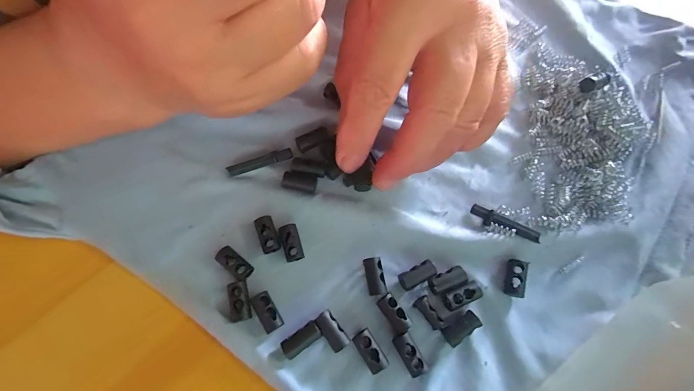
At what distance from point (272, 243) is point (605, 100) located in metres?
0.210

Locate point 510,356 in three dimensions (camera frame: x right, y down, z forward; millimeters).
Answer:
(78, 76, 153)

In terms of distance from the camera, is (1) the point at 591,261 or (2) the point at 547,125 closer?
(1) the point at 591,261

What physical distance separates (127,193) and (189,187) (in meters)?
0.029

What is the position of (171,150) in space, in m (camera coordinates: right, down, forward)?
(-0.098, -0.025, 0.180)

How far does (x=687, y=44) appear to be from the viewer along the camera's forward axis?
217 mm

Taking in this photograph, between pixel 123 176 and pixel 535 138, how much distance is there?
0.754 ft

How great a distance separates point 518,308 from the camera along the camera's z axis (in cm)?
16.2

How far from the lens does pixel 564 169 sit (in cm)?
18.5

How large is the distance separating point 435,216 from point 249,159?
0.107 meters

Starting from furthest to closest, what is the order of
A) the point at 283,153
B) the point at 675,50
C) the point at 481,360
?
the point at 675,50 → the point at 283,153 → the point at 481,360

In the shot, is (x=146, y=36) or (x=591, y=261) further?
(x=591, y=261)

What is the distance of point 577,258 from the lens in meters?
0.170

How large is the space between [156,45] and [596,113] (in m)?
0.225

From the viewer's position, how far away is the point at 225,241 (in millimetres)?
165

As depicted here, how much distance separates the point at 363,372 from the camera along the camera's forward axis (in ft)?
0.487

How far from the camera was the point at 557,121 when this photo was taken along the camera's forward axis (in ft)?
0.629

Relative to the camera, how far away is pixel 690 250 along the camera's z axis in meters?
0.175

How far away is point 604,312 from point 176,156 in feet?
0.780

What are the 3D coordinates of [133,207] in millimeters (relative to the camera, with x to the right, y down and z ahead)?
(-108, 6, 163)

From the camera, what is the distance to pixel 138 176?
171mm

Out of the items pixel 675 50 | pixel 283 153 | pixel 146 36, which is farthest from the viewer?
pixel 675 50

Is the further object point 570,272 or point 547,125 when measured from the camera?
point 547,125
